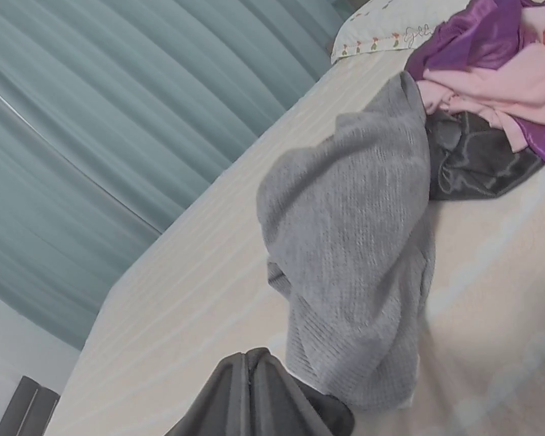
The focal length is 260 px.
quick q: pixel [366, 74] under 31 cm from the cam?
no
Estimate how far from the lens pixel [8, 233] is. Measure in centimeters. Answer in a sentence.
Measured from the camera, pixel [8, 233] is 128.3 cm away.
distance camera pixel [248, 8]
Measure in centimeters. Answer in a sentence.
Pixel [248, 8] appears at a camera distance of 105.0 cm.
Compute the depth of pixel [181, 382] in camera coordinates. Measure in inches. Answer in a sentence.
In this image, the depth of pixel [181, 382] is roughly 12.2 in.
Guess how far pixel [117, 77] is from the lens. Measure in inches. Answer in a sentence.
Pixel [117, 77] is at a depth of 42.1 in.
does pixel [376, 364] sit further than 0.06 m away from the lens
yes
